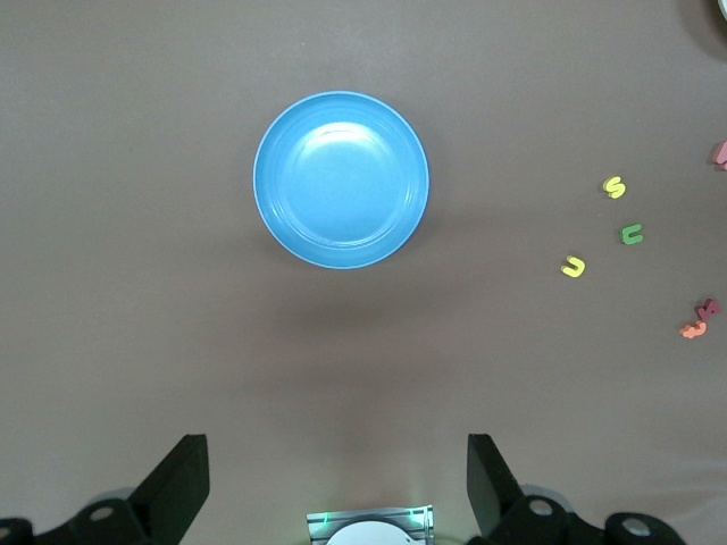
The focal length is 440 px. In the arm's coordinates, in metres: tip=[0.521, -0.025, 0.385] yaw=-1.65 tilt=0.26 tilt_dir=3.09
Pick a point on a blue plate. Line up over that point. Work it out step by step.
Blue plate: at (342, 178)
Going straight down, the gripper lands at: (355, 220)
Offset right in the image ≈ -0.013 m
Offset up in the image ≈ 0.049 m
Image right, in the arm's axes = (cos(yaw), sin(yaw)) = (cos(-1.65), sin(-1.65)) = (-0.079, -0.997)
Image up, in the arm's axes = (-sin(yaw), cos(yaw)) = (0.997, -0.079)
Move = offset right · image right + offset up · image up = -0.013 · (-0.079, -0.997) + 0.049 · (0.997, -0.079) = (0.050, 0.009) m
New position = tip + move = (0.521, -0.025) + (0.050, 0.009) = (0.571, -0.016) m
Distance to move = √(0.050² + 0.009²) = 0.051 m
Lined up to begin with (within 0.02 m)? 0.051 ≥ 0.02, so no
